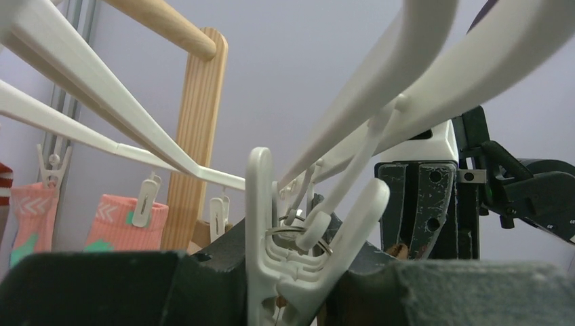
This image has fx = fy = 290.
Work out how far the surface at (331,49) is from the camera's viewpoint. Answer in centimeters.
53.8

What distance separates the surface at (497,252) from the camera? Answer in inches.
22.8

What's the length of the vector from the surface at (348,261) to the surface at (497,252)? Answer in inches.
26.2

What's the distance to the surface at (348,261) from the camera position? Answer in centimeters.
6.5

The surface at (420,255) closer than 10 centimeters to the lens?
no

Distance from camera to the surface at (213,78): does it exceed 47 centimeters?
no

